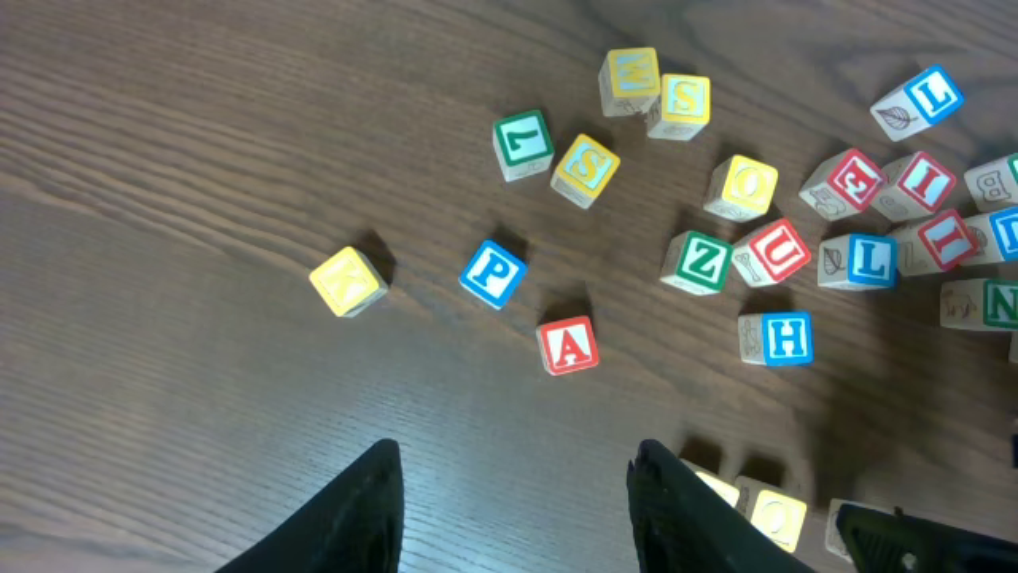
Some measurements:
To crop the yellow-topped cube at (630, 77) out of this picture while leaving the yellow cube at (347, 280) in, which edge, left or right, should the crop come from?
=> Right
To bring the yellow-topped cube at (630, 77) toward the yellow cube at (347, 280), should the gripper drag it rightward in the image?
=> No
